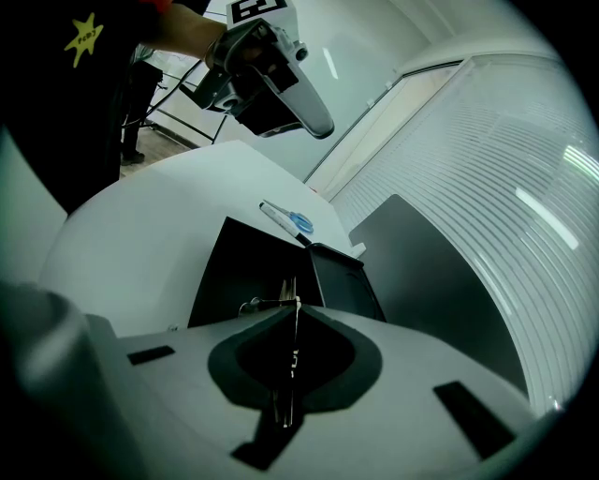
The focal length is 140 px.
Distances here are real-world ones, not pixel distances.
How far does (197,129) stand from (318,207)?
6.337 feet

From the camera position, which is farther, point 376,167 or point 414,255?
point 376,167

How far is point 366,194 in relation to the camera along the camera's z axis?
0.617 m

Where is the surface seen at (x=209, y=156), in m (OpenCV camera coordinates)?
(-0.244, -0.221, 0.317)

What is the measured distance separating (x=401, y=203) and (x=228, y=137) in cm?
193.0

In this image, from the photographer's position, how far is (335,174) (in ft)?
6.374

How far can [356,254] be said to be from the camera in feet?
1.516

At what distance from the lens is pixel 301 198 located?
0.535 m

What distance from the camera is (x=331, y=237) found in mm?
464

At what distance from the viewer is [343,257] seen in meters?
0.231

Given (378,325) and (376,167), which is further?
(376,167)

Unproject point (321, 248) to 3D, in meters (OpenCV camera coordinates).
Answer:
(0.034, 0.018, 0.204)

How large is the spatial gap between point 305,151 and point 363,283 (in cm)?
168.2

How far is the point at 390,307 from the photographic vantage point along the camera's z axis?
0.954 feet

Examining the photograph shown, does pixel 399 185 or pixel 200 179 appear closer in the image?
pixel 200 179

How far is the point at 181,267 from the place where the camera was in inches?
5.20

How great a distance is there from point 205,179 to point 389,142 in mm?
884
